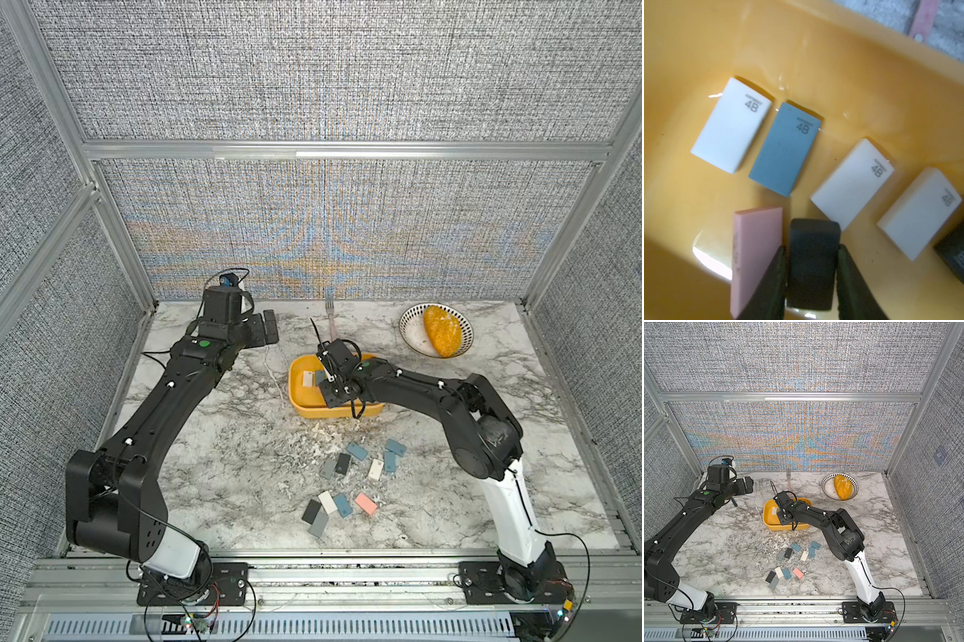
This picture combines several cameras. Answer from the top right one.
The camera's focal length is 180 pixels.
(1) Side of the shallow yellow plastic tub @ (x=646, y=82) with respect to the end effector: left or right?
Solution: My answer: left.
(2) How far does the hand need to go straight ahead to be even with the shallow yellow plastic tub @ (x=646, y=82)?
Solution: Around 0.024 meters forward.
